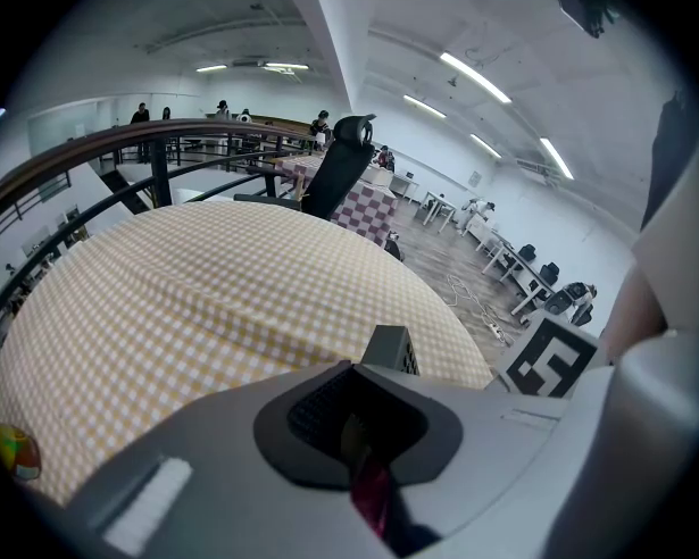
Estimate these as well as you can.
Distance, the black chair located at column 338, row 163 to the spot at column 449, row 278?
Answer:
2.39m
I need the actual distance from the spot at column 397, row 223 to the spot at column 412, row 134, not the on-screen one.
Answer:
4.21m
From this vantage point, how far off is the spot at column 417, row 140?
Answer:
4.90m
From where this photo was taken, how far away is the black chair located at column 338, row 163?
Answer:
0.81m
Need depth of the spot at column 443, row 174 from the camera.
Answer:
5.46m
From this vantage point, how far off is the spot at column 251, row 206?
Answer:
0.46m
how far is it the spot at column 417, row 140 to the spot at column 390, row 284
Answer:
7.10m
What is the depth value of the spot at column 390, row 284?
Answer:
0.41m
